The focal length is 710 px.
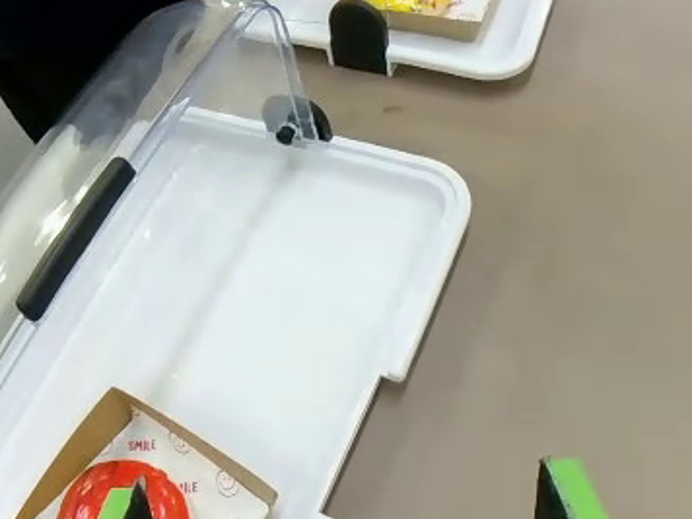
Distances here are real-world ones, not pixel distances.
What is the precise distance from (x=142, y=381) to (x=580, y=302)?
0.324m

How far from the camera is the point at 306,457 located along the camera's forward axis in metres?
0.448

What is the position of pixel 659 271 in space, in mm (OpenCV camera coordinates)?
(239, 8, 499)

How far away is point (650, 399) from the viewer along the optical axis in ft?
1.472

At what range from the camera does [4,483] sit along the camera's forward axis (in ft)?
1.498

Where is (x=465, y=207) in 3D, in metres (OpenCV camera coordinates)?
(0.089, -0.039, 0.516)

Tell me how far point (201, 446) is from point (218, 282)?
13.6cm

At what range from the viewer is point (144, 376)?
0.493 m

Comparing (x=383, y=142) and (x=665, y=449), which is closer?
(x=665, y=449)

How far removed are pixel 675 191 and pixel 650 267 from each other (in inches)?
3.19

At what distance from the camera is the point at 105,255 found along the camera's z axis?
557 millimetres

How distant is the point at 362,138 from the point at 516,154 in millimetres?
131

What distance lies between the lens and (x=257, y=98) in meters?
0.520

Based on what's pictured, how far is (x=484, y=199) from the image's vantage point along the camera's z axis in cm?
55.1

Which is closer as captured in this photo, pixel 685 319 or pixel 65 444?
pixel 65 444

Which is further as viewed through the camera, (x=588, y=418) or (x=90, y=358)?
(x=90, y=358)

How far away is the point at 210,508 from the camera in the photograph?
16.99 inches

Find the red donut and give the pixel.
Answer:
[98,504]
